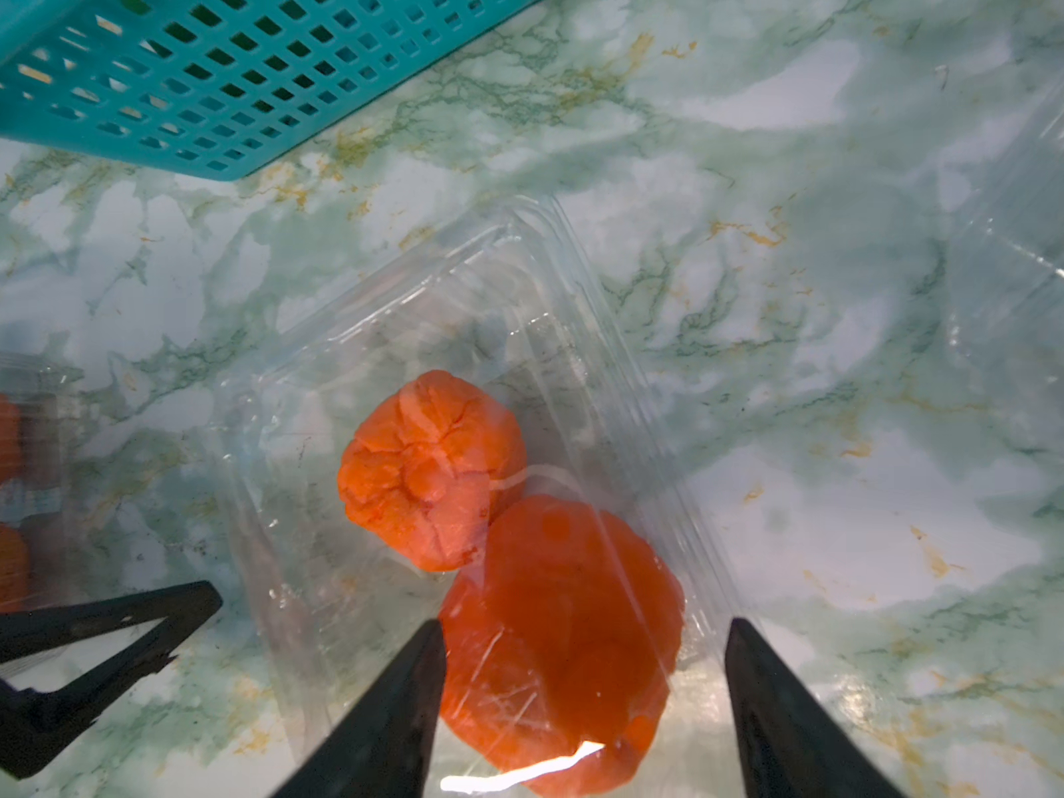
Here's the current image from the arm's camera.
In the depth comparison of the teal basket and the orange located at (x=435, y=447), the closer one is the orange.
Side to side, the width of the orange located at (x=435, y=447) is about 5.6 cm.
